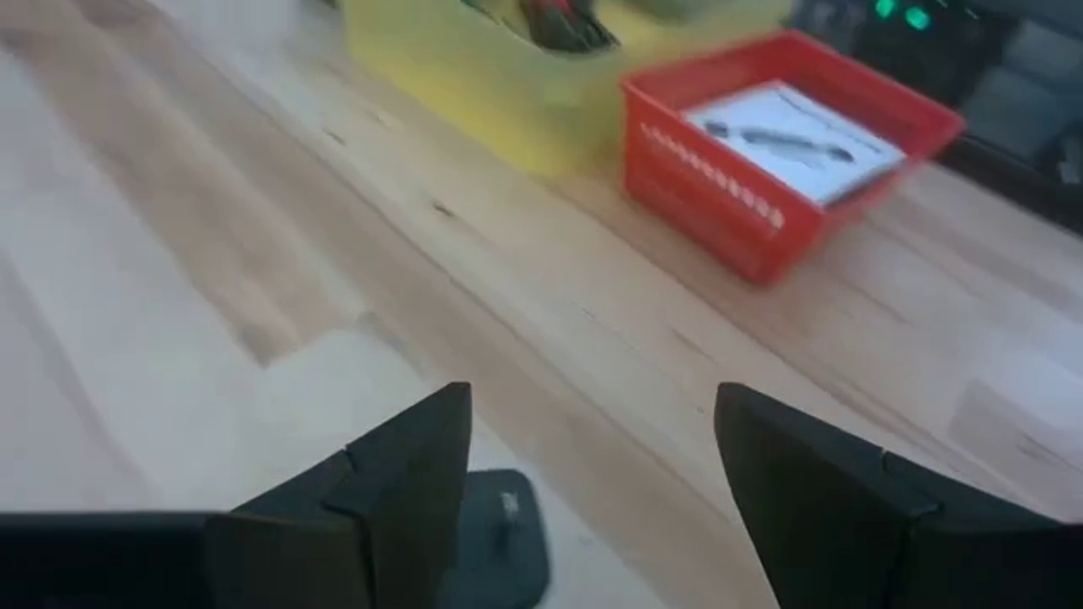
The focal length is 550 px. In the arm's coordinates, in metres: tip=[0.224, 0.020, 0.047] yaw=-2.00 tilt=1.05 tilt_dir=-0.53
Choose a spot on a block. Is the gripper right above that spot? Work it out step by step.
Block: at (501, 532)
Where the gripper would land: (532, 523)
Error right in the image ≈ -0.014 m
Error up in the image ≈ -0.017 m
Image right, in the arm's axes = (cos(yaw), sin(yaw)) = (cos(-2.00), sin(-2.00)) = (-0.416, -0.909)
Image up, in the arm's axes = (-sin(yaw), cos(yaw)) = (0.909, -0.416)
Move = error right * image right + error up * image up = -0.014 * (-0.416, -0.909) + (-0.017) * (0.909, -0.416) = (-0.010, 0.020) m
New position = tip + move = (0.224, 0.020) + (-0.010, 0.020) = (0.214, 0.040) m
Length of the move = sqrt((-0.010)^2 + 0.020^2) = 0.022 m
Lined up (within 0.02 m)? 0.022 >= 0.02, so no
